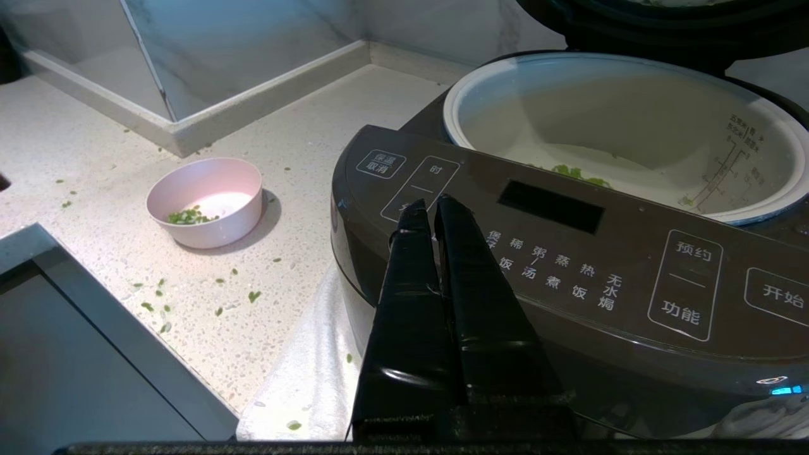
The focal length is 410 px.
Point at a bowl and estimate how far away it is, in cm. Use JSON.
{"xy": [215, 184], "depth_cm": 48.6}
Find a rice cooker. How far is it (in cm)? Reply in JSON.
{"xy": [622, 158], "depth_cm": 40.4}
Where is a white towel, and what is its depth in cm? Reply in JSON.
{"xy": [304, 395], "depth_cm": 31.2}
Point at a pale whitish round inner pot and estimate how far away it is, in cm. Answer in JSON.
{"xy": [689, 144], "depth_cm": 35.4}
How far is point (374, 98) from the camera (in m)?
0.68
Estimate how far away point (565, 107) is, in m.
0.39
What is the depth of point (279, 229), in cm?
45.3
